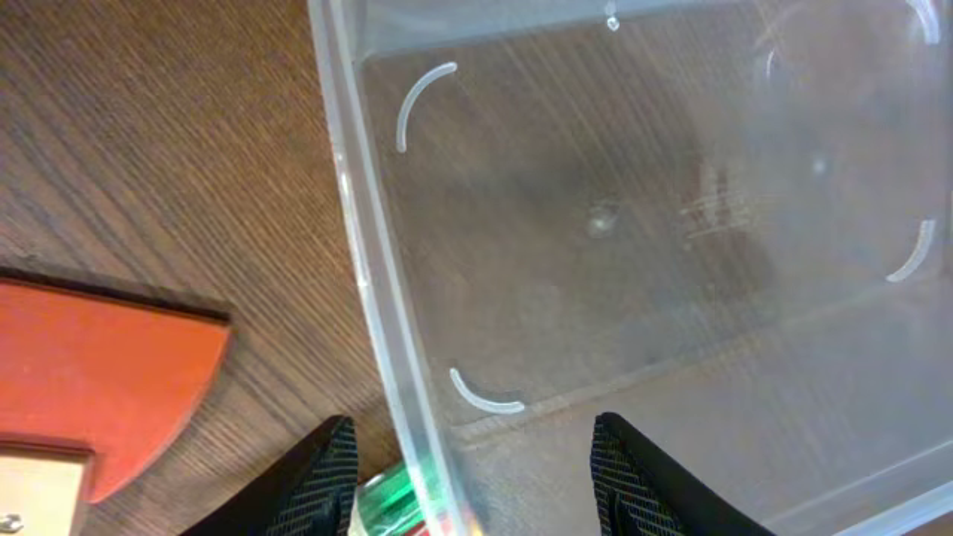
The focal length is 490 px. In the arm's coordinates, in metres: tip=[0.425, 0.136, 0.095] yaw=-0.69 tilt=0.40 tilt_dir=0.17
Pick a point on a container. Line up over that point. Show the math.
Container: pixel (646, 173)
Where the gripper would land: (406, 312)
Error right in the picture ≈ 0.106 m
Error up in the picture ≈ 0.057 m
Picture right, in the arm's axes = (cos(yaw), sin(yaw)) = (cos(-0.69), sin(-0.69)) = (0.771, -0.637)
Picture up, in the arm's axes = (-sin(yaw), cos(yaw)) = (0.637, 0.771)
Move = error right * picture right + error up * picture up = 0.106 * (0.771, -0.637) + 0.057 * (0.637, 0.771) = (0.118, -0.024) m
Target = tip + move = (0.425, 0.136) + (0.118, -0.024) = (0.543, 0.112) m
Distance to move = sqrt(0.118^2 + (-0.024)^2) = 0.120 m
Lined up already (within 0.02 m)? 0.120 >= 0.02, so no
